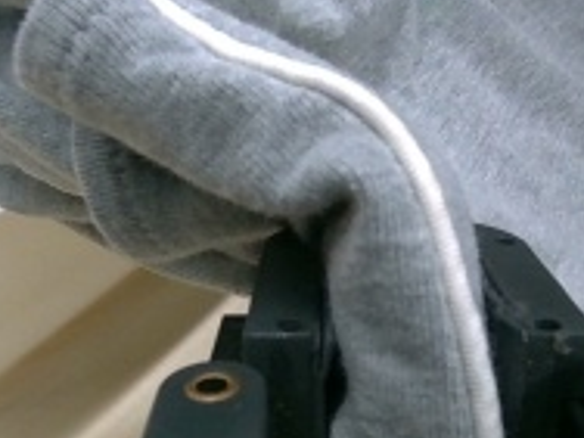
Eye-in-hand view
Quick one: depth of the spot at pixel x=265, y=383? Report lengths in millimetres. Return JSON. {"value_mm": 72}
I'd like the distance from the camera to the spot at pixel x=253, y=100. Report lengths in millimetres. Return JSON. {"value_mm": 85}
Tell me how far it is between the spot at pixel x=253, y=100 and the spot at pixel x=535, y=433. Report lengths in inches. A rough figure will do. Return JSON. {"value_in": 2}
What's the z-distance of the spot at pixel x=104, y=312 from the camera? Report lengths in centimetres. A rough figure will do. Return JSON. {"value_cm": 30}
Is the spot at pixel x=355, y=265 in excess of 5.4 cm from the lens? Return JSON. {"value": true}
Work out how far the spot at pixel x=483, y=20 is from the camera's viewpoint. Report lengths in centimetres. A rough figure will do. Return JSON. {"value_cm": 19}
